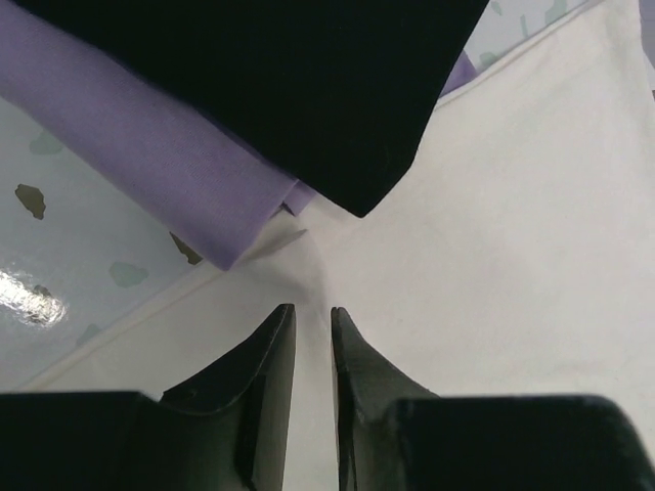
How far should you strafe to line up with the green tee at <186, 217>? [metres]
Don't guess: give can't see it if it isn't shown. can't see it
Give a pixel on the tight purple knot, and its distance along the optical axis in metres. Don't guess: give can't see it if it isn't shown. can't see it
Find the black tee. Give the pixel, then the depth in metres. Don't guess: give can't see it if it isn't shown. <307, 82>, 0.13 m
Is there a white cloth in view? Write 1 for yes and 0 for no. 1
